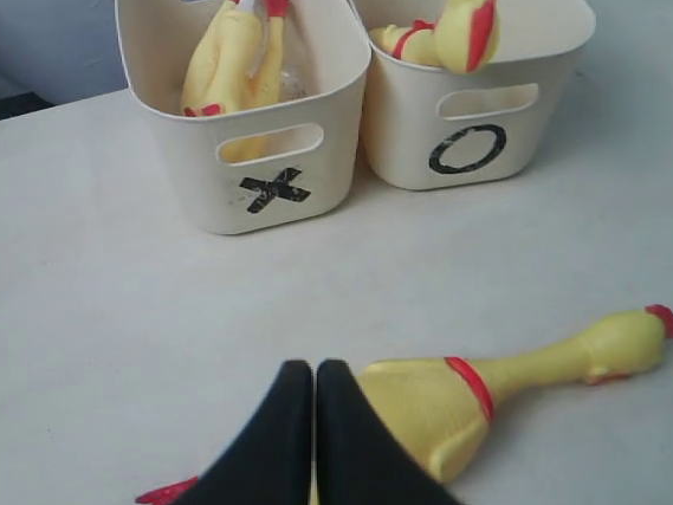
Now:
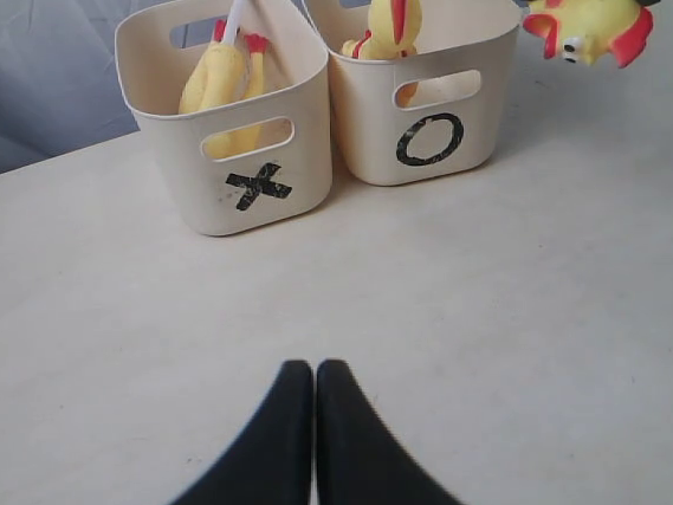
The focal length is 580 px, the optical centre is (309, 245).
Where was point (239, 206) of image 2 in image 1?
[251, 209]
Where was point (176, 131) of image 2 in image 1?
[189, 134]
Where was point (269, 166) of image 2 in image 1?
[289, 170]
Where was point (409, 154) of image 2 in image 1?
[443, 162]
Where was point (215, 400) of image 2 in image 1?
[221, 440]
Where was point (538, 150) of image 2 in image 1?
[578, 161]
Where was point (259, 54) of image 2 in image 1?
[279, 19]
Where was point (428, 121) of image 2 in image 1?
[470, 131]
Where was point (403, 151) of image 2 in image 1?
[437, 160]
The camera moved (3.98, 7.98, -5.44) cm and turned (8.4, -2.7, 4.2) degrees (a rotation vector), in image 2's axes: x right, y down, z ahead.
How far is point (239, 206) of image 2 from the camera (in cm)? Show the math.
Match in image 1: (251, 209)
Lens distortion: small
With the camera's turn undone = (251, 209) rotated by (-8.4, 2.7, -4.2) degrees = (279, 297)
Parallax in y = 297 - 206 = 91 px
Pixels from centre = 297 - 245 = 52 px
Depth = (focal length * move down - pixels from centre * move ahead) / parallax = (580 * 7.98 - 52 * (-5.44)) / 91 = (4628.4 - (-282.88)) / 91 = 4911.28 / 91 = 54.0 cm
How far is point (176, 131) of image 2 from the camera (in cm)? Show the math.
Match in image 1: (189, 134)
Lens distortion: small
With the camera's turn undone = (189, 134) rotated by (-8.4, 2.7, -4.2) degrees = (214, 229)
Parallax in y = 229 - 131 = 98 px
Pixels from centre = 229 - 245 = -16 px
Depth = (focal length * move down - pixels from centre * move ahead) / parallax = (580 * 7.98 - (-16) * (-5.44)) / 98 = (4628.4 - 87.04) / 98 = 4541.36 / 98 = 46.3 cm
